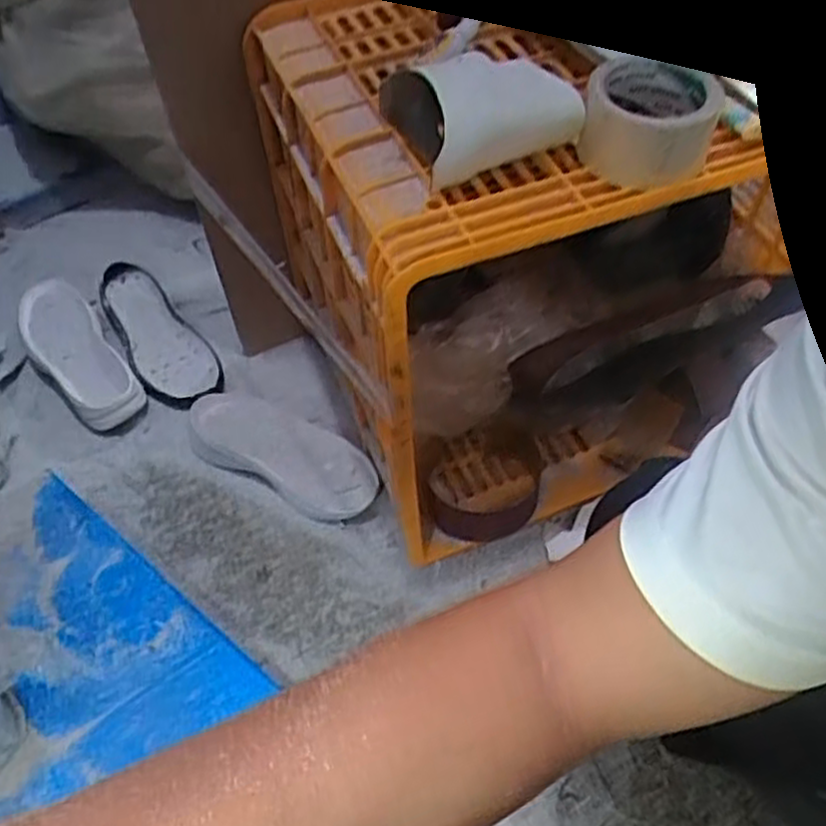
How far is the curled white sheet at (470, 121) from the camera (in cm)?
59.2
